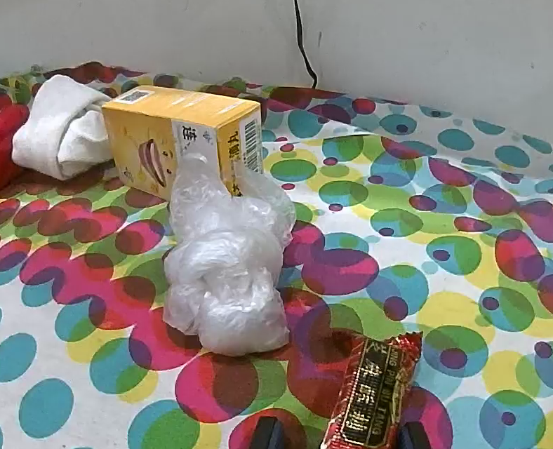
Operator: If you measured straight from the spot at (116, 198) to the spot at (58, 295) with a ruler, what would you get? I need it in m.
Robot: 0.072
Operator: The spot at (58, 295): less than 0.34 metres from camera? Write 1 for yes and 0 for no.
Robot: 1
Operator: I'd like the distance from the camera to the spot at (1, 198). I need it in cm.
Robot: 25.1
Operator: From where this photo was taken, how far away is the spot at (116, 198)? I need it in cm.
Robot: 23.1
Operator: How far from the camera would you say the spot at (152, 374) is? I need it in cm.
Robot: 14.0
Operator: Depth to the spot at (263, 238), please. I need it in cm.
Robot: 14.3
